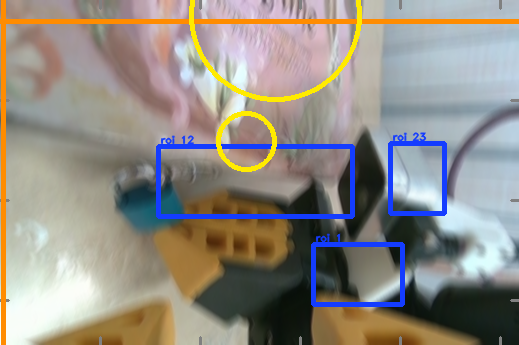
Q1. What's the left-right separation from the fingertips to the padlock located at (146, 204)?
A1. Left 3.8 cm

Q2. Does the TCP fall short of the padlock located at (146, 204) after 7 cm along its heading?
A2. No

